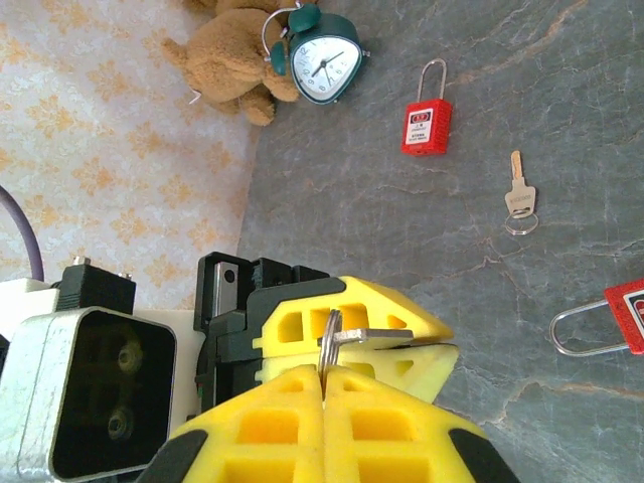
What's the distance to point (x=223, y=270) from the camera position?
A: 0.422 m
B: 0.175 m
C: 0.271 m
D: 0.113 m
B
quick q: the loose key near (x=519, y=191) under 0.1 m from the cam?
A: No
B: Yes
A
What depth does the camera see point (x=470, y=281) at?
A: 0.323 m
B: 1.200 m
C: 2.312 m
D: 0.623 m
A
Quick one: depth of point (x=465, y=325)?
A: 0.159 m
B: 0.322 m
B
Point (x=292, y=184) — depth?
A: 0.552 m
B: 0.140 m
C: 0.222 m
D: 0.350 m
A
